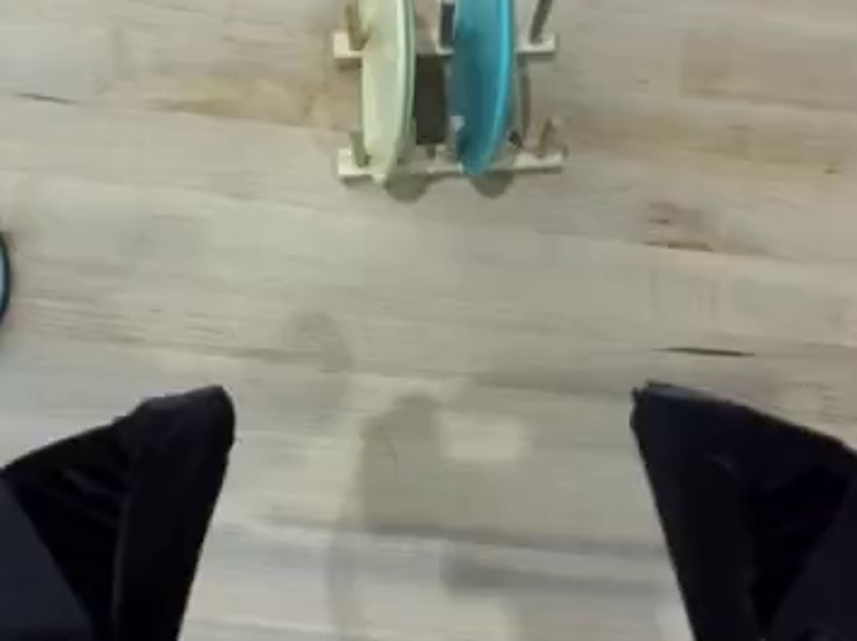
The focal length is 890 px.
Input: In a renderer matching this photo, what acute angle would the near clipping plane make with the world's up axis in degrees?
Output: 84 degrees.
